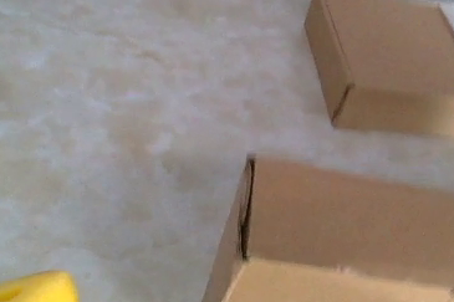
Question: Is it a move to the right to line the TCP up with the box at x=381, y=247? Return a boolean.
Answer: true

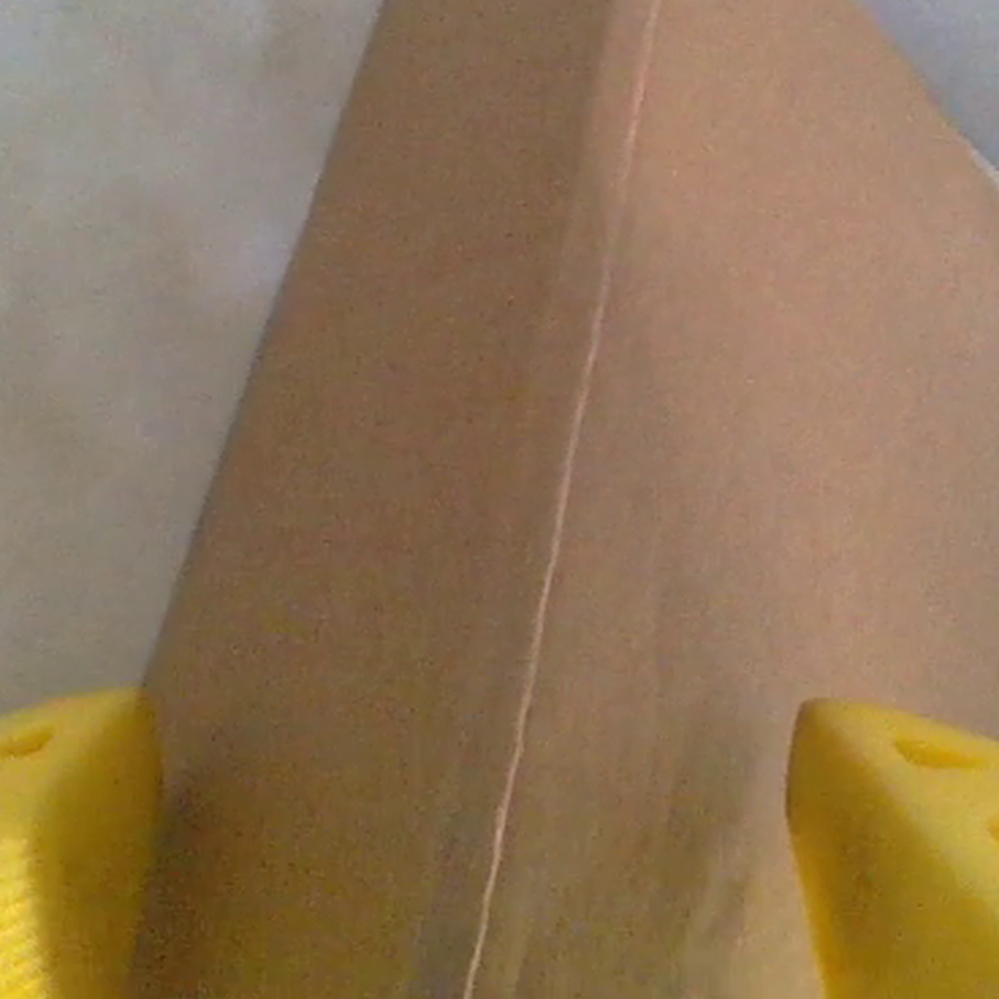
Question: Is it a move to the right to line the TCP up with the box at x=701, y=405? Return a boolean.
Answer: true

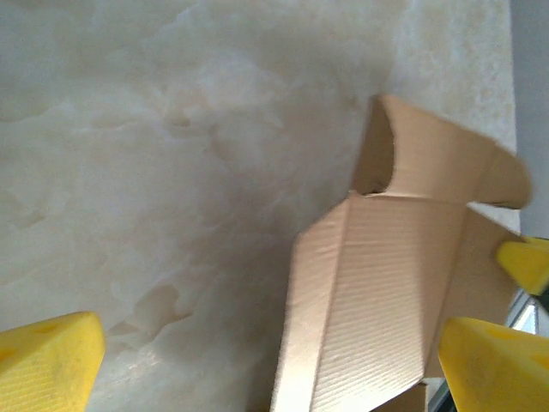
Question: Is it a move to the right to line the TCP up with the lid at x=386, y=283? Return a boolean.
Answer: true

